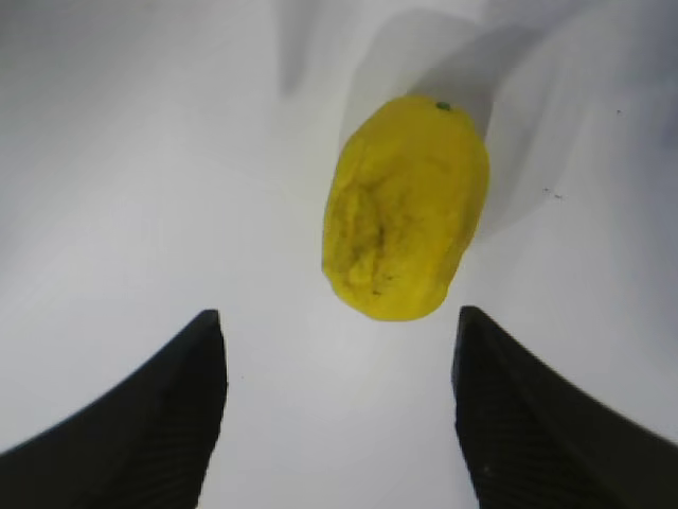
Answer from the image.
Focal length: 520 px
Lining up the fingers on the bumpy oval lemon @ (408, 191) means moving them 0.8 inches to the right and 1.0 inches up.
